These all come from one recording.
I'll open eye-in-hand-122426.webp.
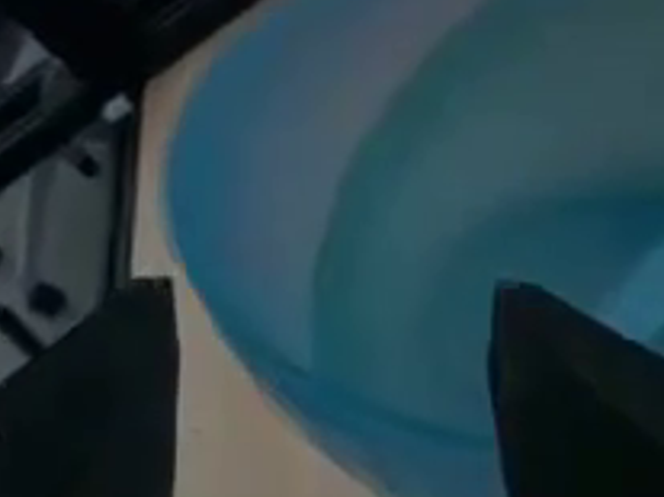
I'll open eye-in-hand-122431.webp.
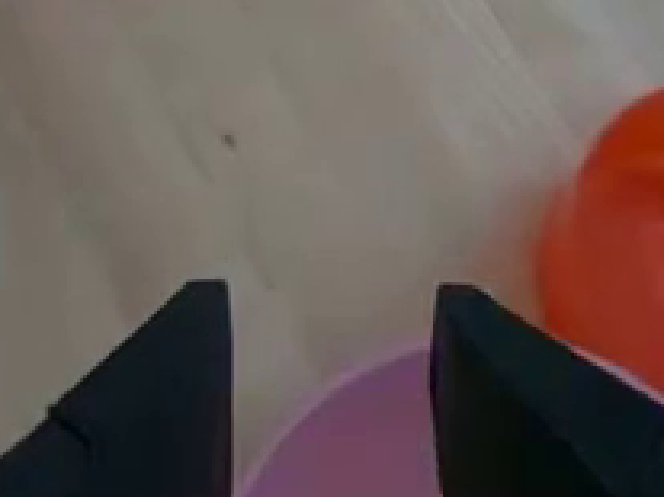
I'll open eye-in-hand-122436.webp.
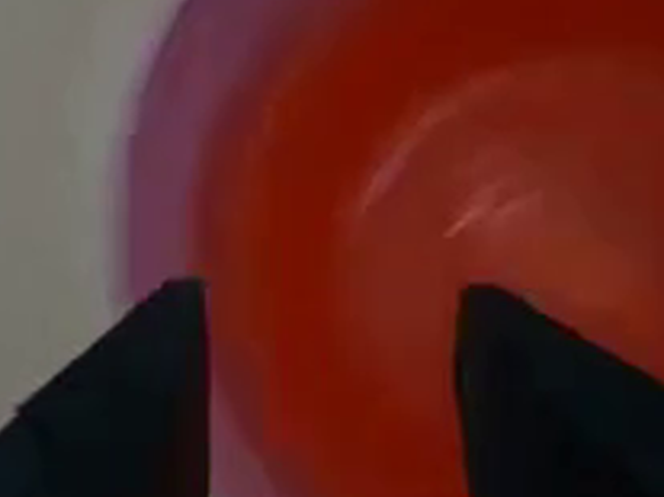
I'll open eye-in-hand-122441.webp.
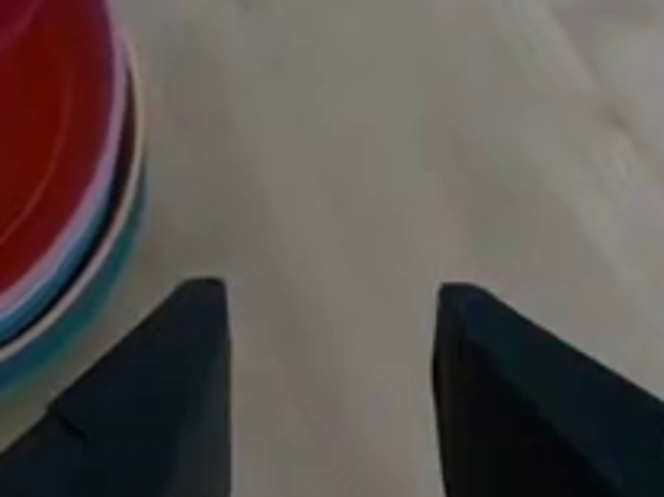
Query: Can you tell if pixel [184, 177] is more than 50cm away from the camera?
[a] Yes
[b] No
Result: [b]
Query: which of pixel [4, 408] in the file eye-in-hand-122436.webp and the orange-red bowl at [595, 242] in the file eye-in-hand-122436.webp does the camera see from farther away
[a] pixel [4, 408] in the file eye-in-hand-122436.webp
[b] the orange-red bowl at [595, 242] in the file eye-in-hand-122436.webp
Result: [a]
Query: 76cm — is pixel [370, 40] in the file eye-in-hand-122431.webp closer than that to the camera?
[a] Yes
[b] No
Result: [a]
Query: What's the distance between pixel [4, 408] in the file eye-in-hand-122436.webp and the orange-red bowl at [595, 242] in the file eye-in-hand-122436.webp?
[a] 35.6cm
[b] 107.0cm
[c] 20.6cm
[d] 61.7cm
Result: [c]
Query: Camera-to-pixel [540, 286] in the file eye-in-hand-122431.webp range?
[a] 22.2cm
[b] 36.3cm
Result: [b]
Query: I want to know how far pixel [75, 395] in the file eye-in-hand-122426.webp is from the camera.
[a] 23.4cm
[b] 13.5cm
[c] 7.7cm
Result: [c]
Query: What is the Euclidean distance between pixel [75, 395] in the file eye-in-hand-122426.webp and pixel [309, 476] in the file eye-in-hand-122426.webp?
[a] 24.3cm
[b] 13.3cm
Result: [a]
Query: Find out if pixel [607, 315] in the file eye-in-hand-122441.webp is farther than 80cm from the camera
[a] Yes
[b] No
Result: [b]
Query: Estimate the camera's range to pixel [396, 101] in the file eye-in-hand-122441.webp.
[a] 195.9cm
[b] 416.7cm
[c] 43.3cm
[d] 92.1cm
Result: [c]
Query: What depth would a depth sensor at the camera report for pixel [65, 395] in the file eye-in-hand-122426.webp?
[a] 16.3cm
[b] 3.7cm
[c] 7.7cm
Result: [c]
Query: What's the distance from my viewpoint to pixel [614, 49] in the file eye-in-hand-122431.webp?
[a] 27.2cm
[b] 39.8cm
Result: [b]
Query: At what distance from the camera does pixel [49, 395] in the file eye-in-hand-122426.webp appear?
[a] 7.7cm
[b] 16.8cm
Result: [a]
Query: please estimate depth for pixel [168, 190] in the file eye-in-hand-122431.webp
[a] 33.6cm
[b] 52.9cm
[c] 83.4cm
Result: [a]
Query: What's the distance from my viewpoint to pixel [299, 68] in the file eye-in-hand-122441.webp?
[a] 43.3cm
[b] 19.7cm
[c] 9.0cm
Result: [a]
